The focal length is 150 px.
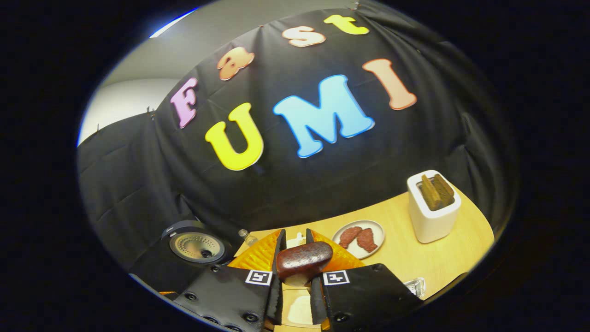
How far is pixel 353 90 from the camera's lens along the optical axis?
509 millimetres

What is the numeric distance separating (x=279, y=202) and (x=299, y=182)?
0.561 ft

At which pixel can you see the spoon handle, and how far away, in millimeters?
[304,261], 63 millimeters

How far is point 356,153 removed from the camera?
0.595 meters

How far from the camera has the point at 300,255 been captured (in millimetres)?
68

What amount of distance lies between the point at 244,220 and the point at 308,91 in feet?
2.875

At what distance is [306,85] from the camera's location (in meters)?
0.538

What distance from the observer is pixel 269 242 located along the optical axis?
0.364 ft

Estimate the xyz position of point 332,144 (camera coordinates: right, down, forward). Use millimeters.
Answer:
(153, -121, 603)

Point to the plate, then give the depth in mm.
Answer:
(359, 237), 444 mm

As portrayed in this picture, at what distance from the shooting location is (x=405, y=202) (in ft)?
1.593

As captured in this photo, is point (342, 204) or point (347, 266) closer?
point (347, 266)

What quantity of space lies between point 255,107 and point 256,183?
1.389 ft

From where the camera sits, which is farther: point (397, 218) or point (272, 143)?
point (272, 143)

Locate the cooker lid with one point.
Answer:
(196, 246)

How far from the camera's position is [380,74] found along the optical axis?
0.451 meters

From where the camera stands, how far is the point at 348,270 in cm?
6.2

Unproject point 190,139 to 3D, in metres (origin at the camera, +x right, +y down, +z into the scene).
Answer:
(-0.654, -0.209, 0.723)

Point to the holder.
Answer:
(430,215)

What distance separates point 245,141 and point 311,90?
0.405m

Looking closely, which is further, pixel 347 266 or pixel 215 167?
pixel 215 167
